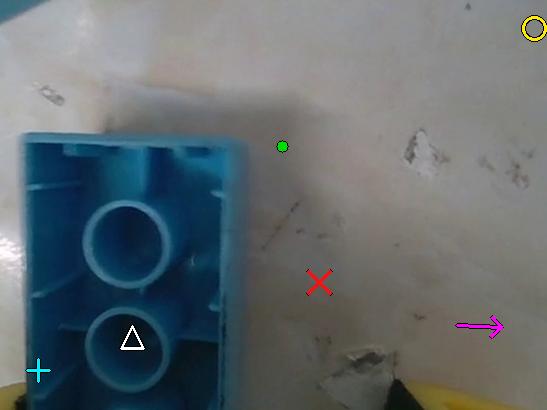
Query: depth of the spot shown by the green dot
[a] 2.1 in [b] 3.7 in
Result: b
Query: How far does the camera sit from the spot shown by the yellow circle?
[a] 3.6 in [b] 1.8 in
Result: a
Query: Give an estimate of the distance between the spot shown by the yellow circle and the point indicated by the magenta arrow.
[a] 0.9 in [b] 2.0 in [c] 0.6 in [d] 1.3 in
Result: b
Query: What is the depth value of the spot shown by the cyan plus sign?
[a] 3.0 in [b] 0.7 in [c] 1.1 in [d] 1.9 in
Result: a
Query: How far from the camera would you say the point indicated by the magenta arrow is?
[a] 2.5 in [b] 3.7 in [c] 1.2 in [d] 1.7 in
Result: b
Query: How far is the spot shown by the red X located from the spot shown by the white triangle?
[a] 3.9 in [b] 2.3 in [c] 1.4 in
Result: c
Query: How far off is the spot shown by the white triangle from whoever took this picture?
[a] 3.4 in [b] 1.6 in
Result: a
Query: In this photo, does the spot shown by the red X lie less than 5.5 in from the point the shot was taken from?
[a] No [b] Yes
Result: b
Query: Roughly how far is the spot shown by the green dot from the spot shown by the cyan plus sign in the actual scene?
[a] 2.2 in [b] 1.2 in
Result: a
